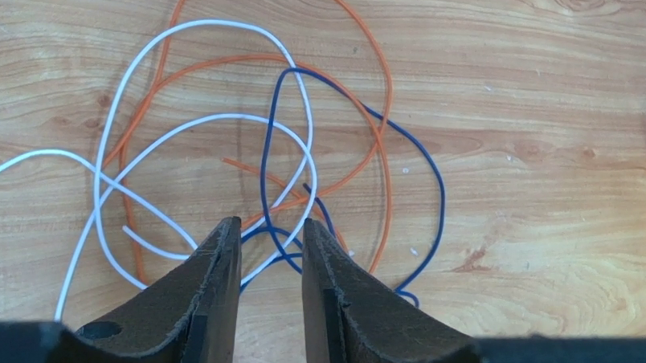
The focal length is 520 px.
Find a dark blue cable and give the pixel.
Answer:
[443, 200]

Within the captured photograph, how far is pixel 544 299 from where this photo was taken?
296 millimetres

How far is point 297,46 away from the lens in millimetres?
247

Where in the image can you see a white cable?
[113,117]

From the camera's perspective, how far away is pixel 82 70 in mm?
201

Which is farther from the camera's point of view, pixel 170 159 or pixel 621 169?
pixel 621 169

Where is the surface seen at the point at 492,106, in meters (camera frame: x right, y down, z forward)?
(0.093, -0.042, 0.297)

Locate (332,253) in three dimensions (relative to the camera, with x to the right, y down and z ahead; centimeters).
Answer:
(0.2, 1.6, 11.5)

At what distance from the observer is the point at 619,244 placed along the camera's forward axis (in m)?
0.328

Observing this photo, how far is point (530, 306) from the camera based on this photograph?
11.45 inches

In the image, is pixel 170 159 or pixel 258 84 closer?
pixel 170 159

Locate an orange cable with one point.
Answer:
(378, 54)

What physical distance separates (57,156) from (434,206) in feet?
0.584

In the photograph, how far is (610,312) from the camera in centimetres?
31.8

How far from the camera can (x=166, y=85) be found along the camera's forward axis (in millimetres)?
216

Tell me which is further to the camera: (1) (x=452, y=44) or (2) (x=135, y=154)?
(1) (x=452, y=44)

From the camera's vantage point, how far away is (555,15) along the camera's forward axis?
330 mm

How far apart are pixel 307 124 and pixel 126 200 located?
88mm

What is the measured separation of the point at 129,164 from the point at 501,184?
0.196 meters

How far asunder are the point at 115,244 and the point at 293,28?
0.421ft
